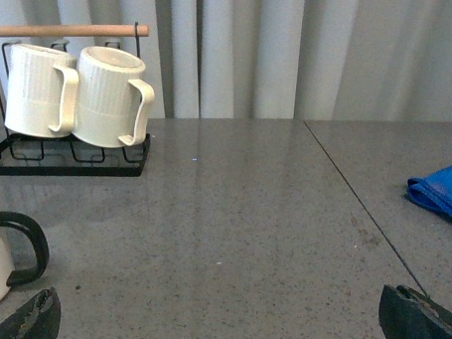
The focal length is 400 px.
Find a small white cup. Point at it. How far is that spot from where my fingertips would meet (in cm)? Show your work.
Where the fingertips would meet: at (206, 296), depth ≈ 10.0 cm
Small white cup: at (43, 76), depth ≈ 41.8 cm
Ahead = object depth − fingertip depth = 41.8 − 10.0 = 31.8 cm
Right of the fingertips ≈ -14.8 cm
Down from the fingertips ≈ -16.2 cm
Distance = √(ahead² + right² + down²) = √(31.8² + (-14.8)² + (-16.2)²) = 38.6 cm
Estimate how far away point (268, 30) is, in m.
0.625
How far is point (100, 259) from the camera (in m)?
0.352
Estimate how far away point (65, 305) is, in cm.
30.4
